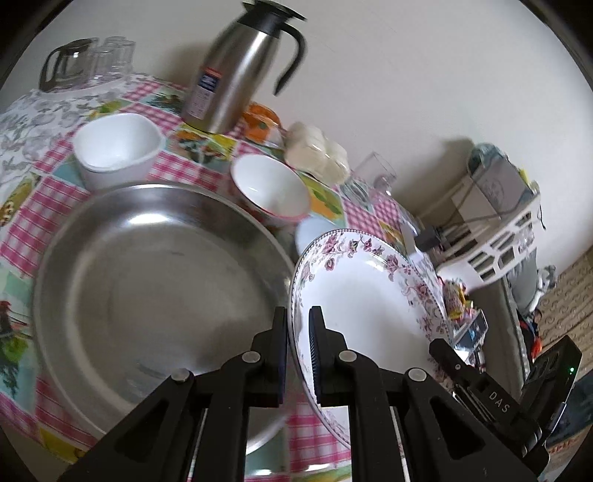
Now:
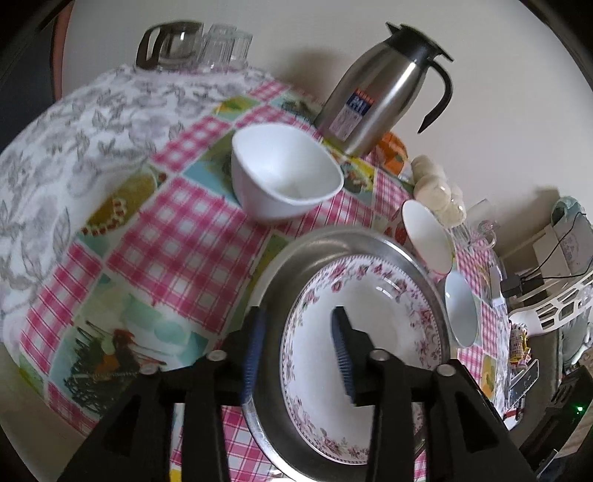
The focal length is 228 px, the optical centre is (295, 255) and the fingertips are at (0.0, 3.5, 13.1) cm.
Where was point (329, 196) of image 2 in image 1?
[144, 160]
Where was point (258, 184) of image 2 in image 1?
[86, 165]
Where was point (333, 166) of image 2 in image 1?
[157, 136]
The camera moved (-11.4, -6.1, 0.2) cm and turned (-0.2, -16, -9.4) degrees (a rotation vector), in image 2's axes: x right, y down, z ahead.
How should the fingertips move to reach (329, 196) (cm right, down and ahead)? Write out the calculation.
Match in image 1: (144, 160)
Lens distortion: too large to triangulate
Estimated depth ≈ 20.4 cm
Right of the camera = (x - centre x) * depth / focal length = (329 - 295) * 20.4 / 228 = 3.0 cm
Down from the camera = (y - centre y) * depth / focal length = (196 - 255) * 20.4 / 228 = -5.3 cm
Offset = (right, down, depth) - fingertips = (3.0, -5.3, 20.4) - (0.0, 3.5, 13.1) = (3.0, -8.8, 7.3) cm
Between the fingers? no
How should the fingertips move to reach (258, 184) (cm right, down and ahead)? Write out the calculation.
Match in image 1: (86, 165)
Lens distortion: too large to triangulate
Estimated depth ≈ 17.5 cm
Right of the camera ≈ -3.0 cm
Down from the camera ≈ -5.7 cm
Offset = (right, down, depth) - fingertips = (-3.0, -5.7, 17.5) - (0.0, 3.5, 13.1) = (-3.0, -9.2, 4.4) cm
Between the fingers? no
